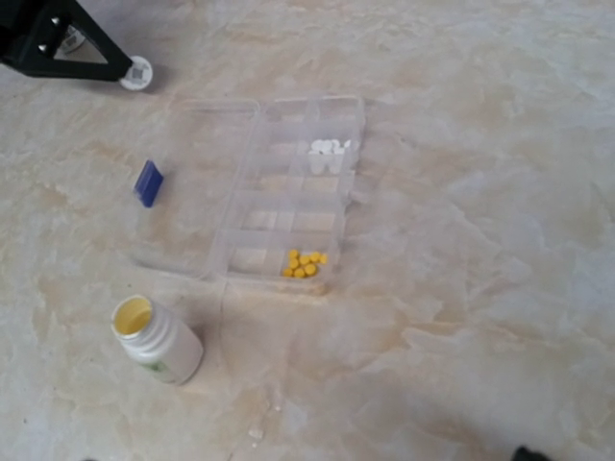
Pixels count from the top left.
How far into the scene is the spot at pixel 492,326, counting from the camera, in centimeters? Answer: 21.1
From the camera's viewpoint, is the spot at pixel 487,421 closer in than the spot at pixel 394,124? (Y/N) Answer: Y
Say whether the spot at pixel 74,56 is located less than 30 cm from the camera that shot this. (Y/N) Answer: N
